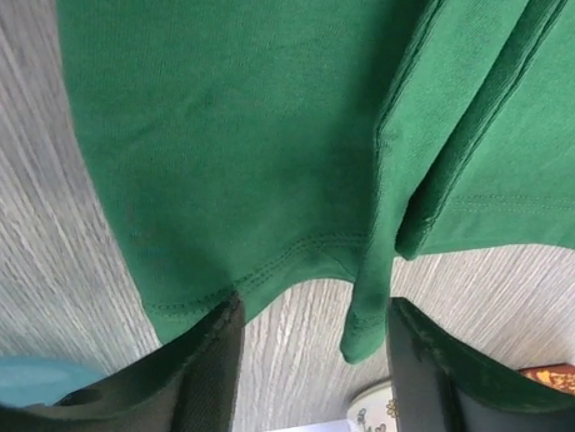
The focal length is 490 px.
**Question:** Along the approach direction, how far must the gripper still advance to reach the green cloth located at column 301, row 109?
**Answer:** 25 mm

**Question:** sideways move needed to align with the green cloth?
**Answer:** left: 4 mm

